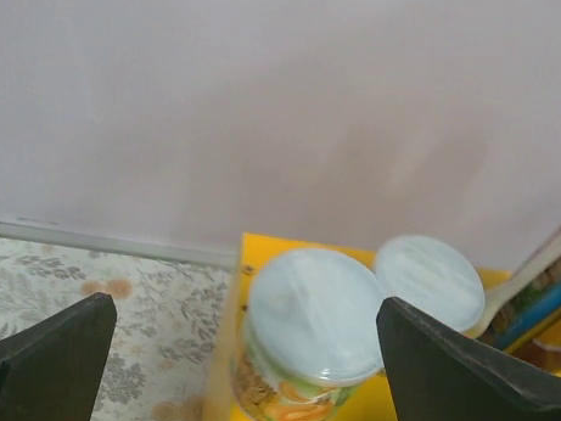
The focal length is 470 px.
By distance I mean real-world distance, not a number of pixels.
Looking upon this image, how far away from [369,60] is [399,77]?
0.043 meters

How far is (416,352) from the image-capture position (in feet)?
0.372

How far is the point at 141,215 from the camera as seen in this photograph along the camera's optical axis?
0.723m

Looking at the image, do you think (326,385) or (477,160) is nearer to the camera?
(326,385)

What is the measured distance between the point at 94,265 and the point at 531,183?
0.642m

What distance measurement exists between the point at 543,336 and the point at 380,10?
35.3 cm

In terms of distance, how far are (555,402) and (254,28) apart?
0.497 m

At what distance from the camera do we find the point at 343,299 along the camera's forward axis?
0.237m

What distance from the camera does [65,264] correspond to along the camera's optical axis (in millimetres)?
701

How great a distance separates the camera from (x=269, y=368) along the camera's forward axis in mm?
223

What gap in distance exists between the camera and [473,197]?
687 millimetres

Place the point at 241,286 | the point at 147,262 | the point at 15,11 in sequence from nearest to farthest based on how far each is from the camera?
the point at 241,286 → the point at 15,11 → the point at 147,262

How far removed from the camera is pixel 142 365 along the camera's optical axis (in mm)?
622

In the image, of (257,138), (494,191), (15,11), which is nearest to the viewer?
(15,11)

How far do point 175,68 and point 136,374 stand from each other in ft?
1.292

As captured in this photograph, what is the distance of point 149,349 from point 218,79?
37.2 cm

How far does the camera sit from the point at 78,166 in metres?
0.648

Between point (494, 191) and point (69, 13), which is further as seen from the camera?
point (494, 191)

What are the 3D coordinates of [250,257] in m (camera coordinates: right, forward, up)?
(-0.023, 0.351, -0.035)

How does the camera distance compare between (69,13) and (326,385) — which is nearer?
(326,385)

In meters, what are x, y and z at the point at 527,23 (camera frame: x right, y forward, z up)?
(0.251, 0.510, 0.190)

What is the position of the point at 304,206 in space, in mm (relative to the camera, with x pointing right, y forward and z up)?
(35, 702, 5)

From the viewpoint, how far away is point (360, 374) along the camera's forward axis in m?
0.211
